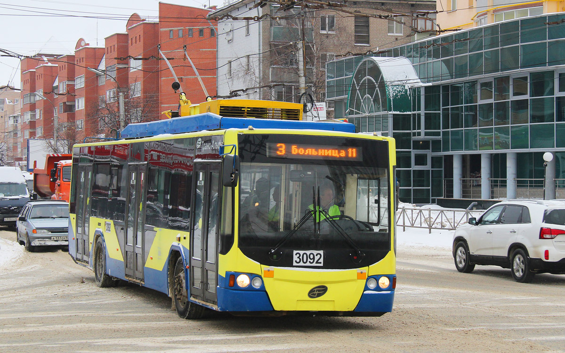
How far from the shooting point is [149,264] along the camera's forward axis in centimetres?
1141

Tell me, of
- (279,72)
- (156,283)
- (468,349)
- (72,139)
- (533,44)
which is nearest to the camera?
(468,349)

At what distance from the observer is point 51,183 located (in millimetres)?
43312

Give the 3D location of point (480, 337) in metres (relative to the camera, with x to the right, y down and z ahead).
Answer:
(2.46, 1.99, 8.92)

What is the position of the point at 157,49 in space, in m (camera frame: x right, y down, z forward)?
(-13.43, -13.58, 77.00)

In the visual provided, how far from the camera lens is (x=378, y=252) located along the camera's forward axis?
9.12m

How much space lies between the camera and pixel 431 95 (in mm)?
44188

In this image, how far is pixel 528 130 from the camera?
38.7 meters

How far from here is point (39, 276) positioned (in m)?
16.5

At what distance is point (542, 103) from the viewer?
38.1 metres

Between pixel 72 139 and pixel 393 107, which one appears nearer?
pixel 393 107

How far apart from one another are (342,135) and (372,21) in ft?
171

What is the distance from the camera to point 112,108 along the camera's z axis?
2886 inches

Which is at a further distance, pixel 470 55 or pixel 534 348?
pixel 470 55

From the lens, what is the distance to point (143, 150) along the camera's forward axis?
39.7 feet

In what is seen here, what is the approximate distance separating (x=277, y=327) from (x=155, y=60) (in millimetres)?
71742

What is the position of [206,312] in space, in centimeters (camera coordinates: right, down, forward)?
(-107, 193, 1019)

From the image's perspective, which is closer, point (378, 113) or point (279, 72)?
point (378, 113)

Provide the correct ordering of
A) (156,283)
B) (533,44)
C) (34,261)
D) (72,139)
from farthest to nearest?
(72,139)
(533,44)
(34,261)
(156,283)

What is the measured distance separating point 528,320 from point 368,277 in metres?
2.86

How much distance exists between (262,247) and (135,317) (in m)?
2.80

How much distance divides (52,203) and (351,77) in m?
26.4

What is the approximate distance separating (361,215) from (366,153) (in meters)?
0.83
